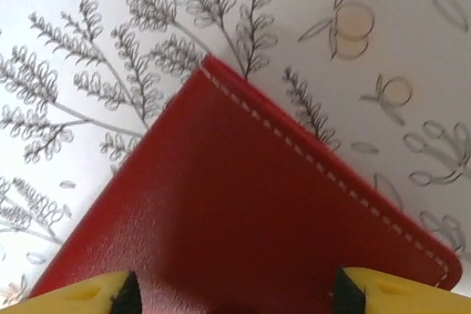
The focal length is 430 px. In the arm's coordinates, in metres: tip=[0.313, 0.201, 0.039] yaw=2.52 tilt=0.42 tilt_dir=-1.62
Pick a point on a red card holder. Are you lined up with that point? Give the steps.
Red card holder: pixel (235, 218)
Going straight down, the gripper lands at: (249, 264)
Offset right in the image ≈ -0.004 m
Offset up in the image ≈ 0.012 m
Image right, in the arm's axes = (cos(yaw), sin(yaw)) = (cos(2.52), sin(2.52)) = (-0.813, 0.582)
Image up, in the arm's axes = (-sin(yaw), cos(yaw)) = (-0.582, -0.813)
Move = offset right · image right + offset up · image up = -0.004 · (-0.813, 0.582) + 0.012 · (-0.582, -0.813) = (-0.004, -0.012) m
New position = tip + move = (0.313, 0.201) + (-0.004, -0.012) = (0.309, 0.189) m
Distance to move = √((-0.004)² + (-0.012)²) = 0.013 m
Lined up (within 0.02 m)? 0.013 < 0.02, so yes
